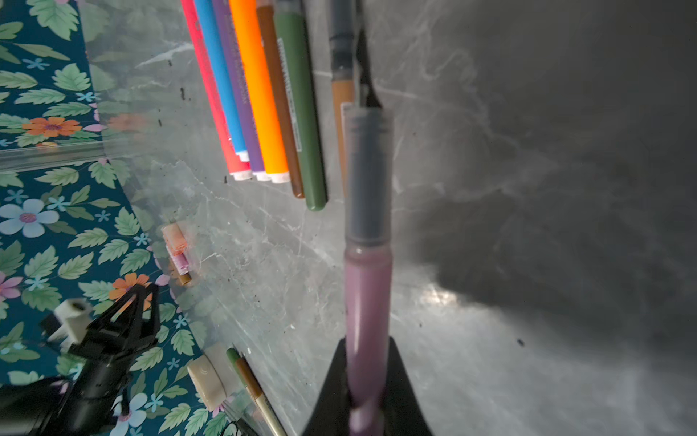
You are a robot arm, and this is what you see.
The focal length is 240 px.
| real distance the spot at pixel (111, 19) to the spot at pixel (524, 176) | 16.6 inches. |
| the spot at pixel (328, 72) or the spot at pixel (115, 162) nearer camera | The spot at pixel (328, 72). |
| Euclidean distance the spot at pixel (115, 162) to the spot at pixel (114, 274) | 11.4 inches. |
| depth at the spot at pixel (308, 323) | 7.5 inches. |
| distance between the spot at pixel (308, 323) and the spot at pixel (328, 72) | 6.5 inches. |
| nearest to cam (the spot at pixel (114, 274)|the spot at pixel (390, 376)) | The spot at pixel (390, 376). |
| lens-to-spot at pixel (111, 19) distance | 10.6 inches. |
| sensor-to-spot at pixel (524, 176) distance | 2.8 inches. |
